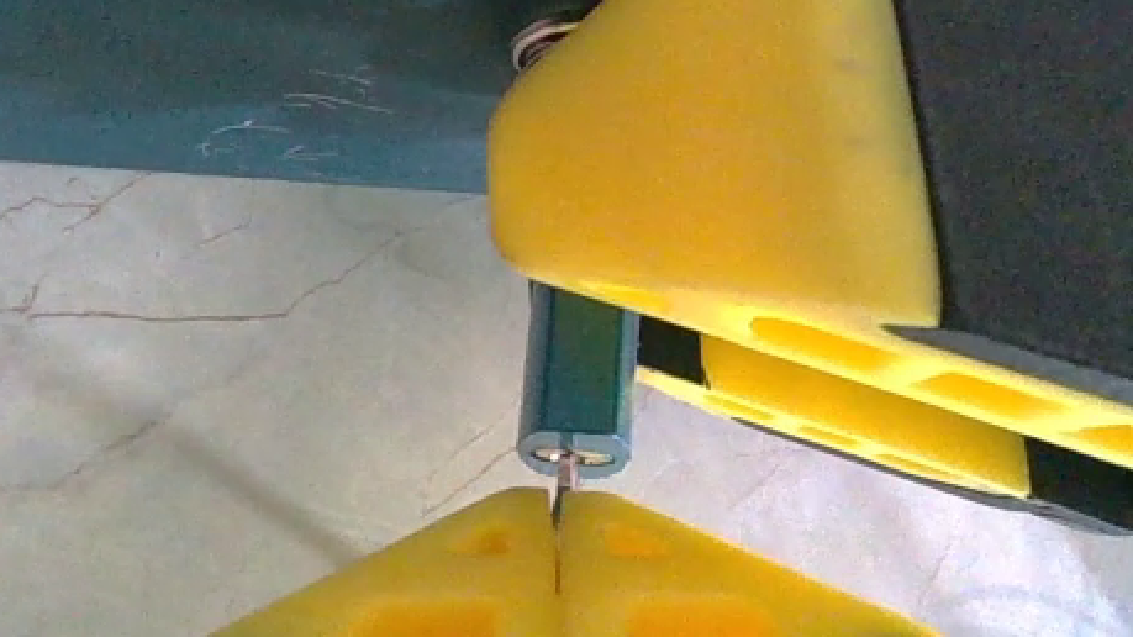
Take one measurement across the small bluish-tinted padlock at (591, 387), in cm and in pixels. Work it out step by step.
Actual size ≈ 1.1 cm
Endpoints: (524, 383), (633, 391)
Size in the image = √((633 - 524)² + (391 - 383)²) = 109 px
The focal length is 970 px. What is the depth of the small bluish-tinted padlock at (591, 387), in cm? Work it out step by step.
Depth = focal length · actual size / size in the image = 970 · 1.1 / 109 = 9.8 cm
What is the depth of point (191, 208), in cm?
11.6
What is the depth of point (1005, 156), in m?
0.05
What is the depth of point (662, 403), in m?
0.17
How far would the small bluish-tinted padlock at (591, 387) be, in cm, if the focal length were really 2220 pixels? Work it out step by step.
Depth = focal length · actual size / size in the image = 2220 · 1.1 / 109 = 22.4 cm
